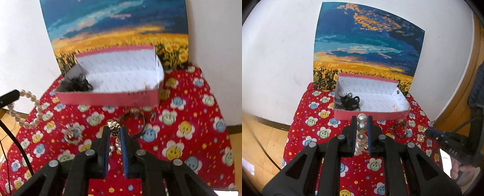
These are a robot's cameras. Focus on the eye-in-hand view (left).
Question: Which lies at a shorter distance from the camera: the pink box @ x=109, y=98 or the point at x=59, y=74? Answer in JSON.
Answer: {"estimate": "pink box @ x=109, y=98"}

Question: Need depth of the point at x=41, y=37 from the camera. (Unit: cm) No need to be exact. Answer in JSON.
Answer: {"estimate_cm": 41}

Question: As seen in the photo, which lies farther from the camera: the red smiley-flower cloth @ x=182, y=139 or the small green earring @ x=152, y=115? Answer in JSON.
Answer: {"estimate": "small green earring"}

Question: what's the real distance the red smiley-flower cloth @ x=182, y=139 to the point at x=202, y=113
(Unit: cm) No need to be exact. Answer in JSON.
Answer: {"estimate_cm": 8}

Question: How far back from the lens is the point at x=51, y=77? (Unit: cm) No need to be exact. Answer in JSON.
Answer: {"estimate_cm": 57}

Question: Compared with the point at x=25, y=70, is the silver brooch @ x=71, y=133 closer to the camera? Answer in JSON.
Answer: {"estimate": true}

